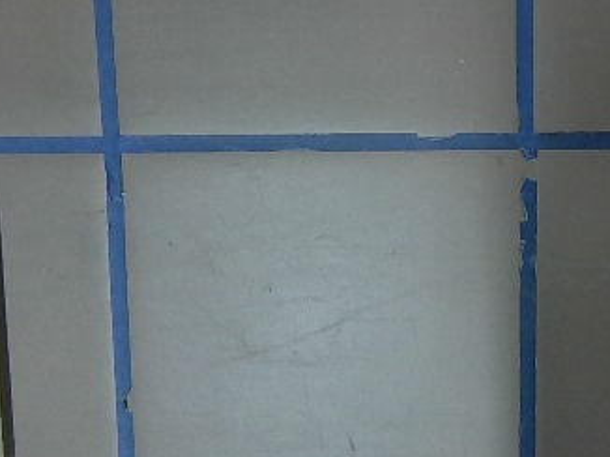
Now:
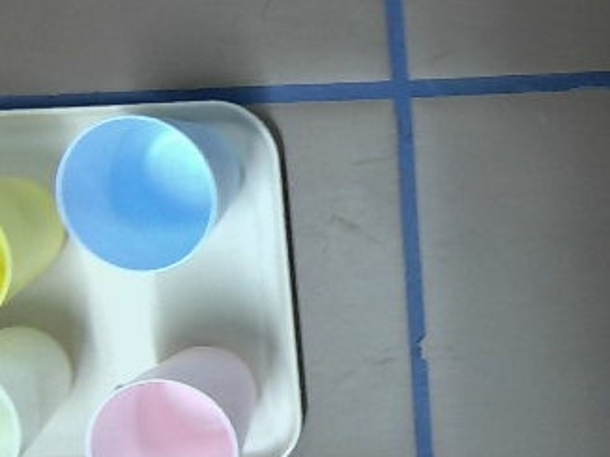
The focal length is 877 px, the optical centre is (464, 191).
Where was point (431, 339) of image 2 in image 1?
[137, 392]
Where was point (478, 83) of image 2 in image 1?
[186, 143]
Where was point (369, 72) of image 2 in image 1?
[81, 127]
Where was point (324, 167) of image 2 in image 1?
[35, 217]
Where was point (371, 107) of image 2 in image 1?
[83, 161]
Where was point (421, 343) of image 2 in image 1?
[128, 396]
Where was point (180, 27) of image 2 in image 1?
out of view
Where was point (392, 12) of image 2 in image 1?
[102, 71]
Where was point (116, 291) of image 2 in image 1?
out of view
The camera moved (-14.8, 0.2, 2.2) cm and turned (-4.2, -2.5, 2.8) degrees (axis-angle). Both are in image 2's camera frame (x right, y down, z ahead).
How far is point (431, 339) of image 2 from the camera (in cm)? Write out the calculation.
Same point in image 1: (137, 392)
Lens distortion: small
With the camera's turn undone = (137, 392) rotated by (4.2, 2.5, -2.8) degrees = (193, 337)
Disparity in x = 193 - 431 = -238 px
Pixels from centre = 193 - 464 = -271 px
Depth = (focal length * move right - pixels from centre * move ahead) / disparity = (877 * (-14.8) - (-271) * 2.2) / (-238) = (-12979.6 - (-596.2)) / (-238) = -12383.4 / (-238) = 52.0 cm
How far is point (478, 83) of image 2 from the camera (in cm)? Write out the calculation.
Same point in image 1: (186, 143)
Lens distortion: small
With the camera's turn undone = (186, 143) rotated by (4.2, 2.5, -2.8) degrees = (222, 92)
Disparity in x = 222 - 478 = -256 px
Pixels from centre = 222 - 464 = -242 px
Depth = (focal length * move right - pixels from centre * move ahead) / disparity = (877 * (-14.8) - (-242) * 2.2) / (-256) = (-12979.6 - (-532.4)) / (-256) = -12447.2 / (-256) = 48.6 cm
